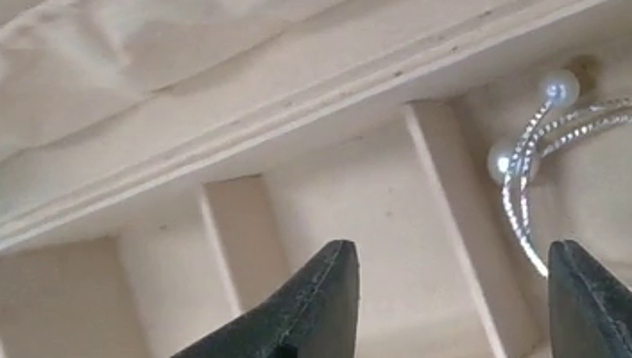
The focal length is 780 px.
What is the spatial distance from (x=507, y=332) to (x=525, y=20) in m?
0.086

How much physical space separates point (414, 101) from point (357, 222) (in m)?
0.059

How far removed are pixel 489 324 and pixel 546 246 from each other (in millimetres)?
37

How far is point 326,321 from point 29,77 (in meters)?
0.124

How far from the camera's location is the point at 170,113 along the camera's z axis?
22.6 cm

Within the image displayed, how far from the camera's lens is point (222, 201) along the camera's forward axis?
10.10 inches

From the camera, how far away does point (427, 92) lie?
0.207 metres

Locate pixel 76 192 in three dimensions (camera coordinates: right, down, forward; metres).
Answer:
(-0.069, 0.004, 0.245)

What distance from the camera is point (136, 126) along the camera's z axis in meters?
0.232

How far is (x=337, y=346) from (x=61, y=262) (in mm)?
192

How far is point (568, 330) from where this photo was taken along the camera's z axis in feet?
0.380

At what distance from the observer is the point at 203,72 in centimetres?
21.9

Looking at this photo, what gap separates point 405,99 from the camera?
0.689ft

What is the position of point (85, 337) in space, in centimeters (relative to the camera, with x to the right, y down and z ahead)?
(-7.8, 5.5, 28.7)

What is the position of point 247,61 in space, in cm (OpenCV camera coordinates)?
(-1.7, -3.1, 21.1)

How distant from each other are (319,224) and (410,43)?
9.7cm

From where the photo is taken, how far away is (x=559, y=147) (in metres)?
0.222

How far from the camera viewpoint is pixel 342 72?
0.638 feet
